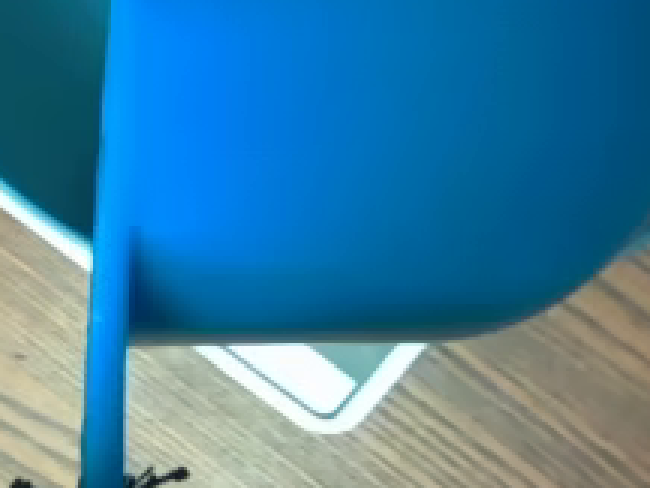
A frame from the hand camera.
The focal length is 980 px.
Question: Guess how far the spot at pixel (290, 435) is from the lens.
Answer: 28.5 centimetres

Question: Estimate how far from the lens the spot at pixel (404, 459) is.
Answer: 27.9 centimetres

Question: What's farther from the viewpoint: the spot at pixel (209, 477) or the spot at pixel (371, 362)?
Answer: the spot at pixel (209, 477)

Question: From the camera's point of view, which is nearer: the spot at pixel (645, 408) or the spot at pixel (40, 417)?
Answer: the spot at pixel (645, 408)

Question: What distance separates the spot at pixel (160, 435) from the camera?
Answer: 29.7 centimetres

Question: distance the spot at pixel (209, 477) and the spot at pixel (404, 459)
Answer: 5.9 centimetres

